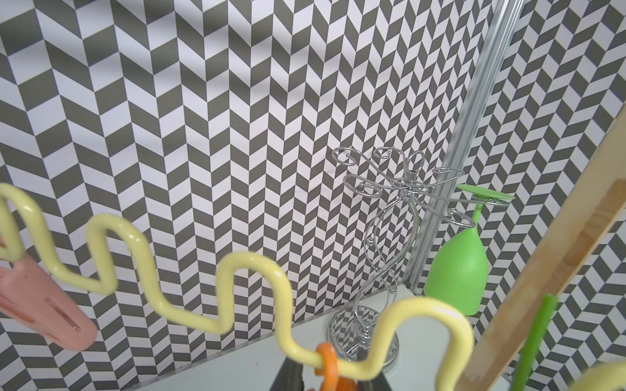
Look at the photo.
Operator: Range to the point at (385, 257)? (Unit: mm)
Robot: About 603 mm.
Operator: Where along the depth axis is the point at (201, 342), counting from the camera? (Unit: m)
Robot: About 0.425 m.
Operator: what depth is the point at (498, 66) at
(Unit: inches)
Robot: About 19.0 in.
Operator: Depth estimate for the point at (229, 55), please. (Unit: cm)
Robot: About 29.3 cm.
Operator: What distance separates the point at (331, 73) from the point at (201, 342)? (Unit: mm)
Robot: About 452 mm.
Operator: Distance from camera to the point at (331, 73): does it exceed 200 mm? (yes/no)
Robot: Yes.
